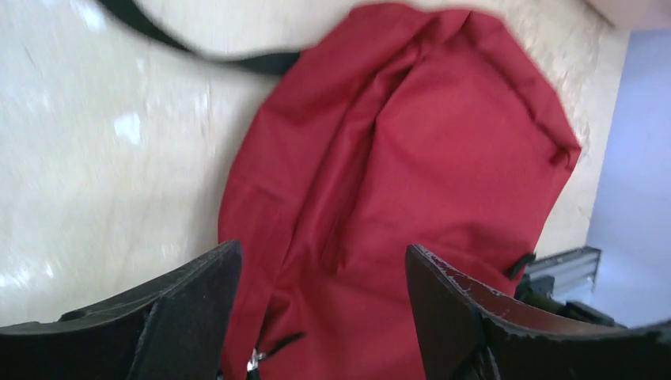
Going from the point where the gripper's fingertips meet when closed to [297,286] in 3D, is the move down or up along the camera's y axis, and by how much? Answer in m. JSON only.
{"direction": "down", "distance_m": 0.050}

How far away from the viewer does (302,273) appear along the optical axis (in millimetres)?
266

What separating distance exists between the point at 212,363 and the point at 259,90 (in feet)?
0.680

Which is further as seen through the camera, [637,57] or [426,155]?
[637,57]

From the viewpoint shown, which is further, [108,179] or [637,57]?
[637,57]

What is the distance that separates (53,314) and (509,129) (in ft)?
1.242

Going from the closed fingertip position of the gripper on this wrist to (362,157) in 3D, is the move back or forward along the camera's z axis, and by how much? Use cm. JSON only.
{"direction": "forward", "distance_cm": 10.5}

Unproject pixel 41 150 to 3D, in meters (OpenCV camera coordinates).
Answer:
(-0.180, -0.024, 0.204)

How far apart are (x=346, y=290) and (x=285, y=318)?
0.206ft

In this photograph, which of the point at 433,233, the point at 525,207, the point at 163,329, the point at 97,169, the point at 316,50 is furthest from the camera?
the point at 525,207

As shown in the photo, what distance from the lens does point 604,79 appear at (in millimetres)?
583

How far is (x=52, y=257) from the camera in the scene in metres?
0.217

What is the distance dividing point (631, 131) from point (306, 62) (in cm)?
70.2

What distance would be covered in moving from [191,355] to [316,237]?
17.2 centimetres

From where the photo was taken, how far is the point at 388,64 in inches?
10.23

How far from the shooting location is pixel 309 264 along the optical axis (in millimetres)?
269

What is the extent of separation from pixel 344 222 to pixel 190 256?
12.3 centimetres

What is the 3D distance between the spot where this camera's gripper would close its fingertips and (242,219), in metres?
0.112

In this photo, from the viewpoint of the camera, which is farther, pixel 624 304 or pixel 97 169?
pixel 624 304

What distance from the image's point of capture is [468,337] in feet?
0.253

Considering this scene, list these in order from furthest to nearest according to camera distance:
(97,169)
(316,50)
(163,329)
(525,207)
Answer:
(525,207)
(316,50)
(97,169)
(163,329)

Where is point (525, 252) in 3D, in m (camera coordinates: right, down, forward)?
(0.186, 0.062, 0.340)

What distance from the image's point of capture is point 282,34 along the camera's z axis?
26.9cm

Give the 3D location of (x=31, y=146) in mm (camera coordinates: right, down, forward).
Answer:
(-184, -26, 201)

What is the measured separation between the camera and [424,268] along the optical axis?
11.4cm

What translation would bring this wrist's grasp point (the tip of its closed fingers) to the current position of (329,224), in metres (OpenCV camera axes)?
(-0.001, 0.001, 0.119)

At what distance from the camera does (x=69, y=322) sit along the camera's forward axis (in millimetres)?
64
